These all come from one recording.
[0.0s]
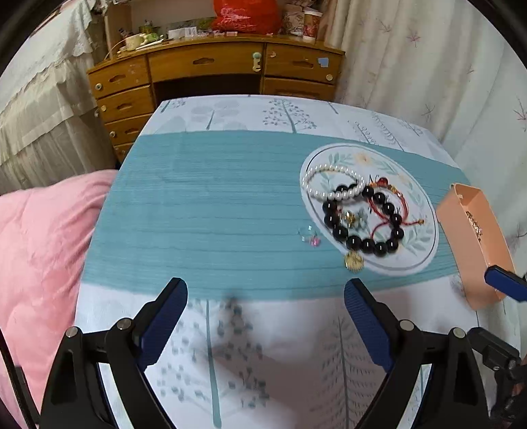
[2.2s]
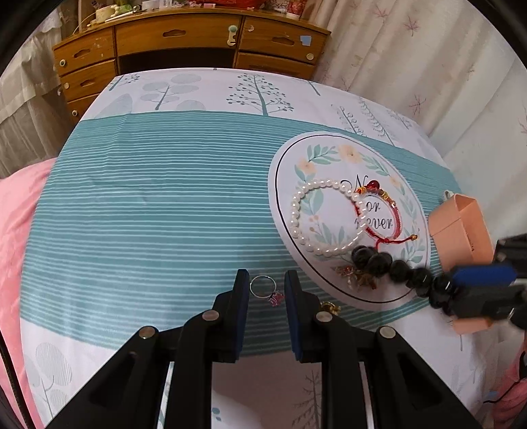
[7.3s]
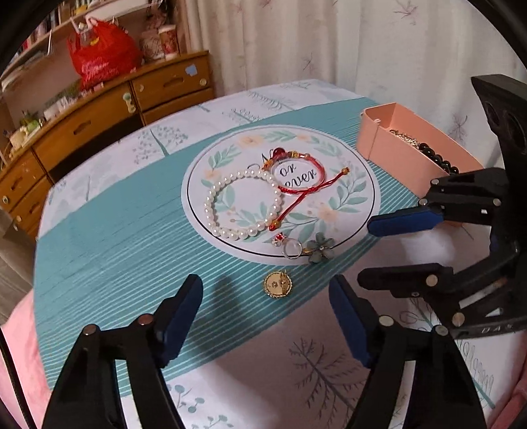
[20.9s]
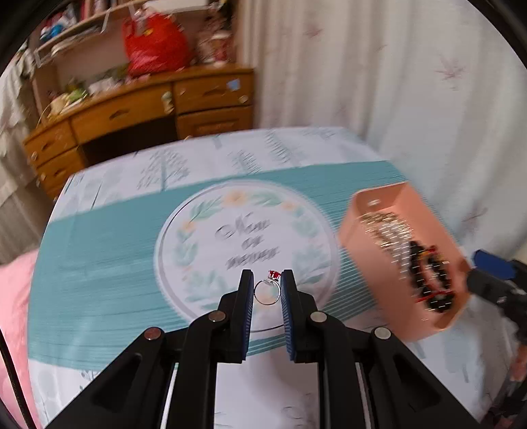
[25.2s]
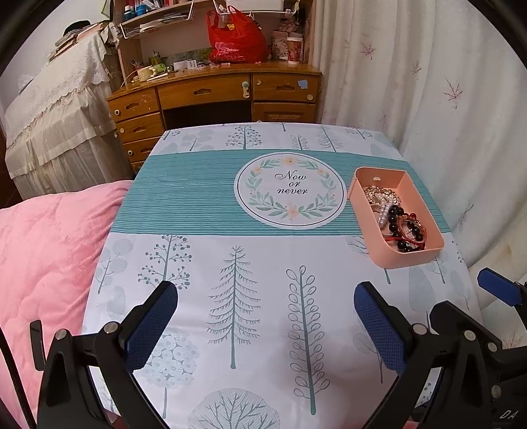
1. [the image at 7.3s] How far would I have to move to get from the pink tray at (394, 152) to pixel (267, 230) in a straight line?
15.9 cm
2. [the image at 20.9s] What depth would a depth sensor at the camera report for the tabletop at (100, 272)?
17.8 cm
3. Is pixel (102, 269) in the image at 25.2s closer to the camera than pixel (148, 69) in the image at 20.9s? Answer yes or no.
yes
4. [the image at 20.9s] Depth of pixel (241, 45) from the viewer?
80.2 cm
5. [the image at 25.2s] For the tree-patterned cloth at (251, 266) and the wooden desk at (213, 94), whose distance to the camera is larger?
the wooden desk
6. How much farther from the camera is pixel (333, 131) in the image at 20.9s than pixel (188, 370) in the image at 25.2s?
26.4 cm
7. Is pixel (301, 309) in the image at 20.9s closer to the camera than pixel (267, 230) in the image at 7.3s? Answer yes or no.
yes
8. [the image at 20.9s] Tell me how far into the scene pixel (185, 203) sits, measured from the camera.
25.6 cm
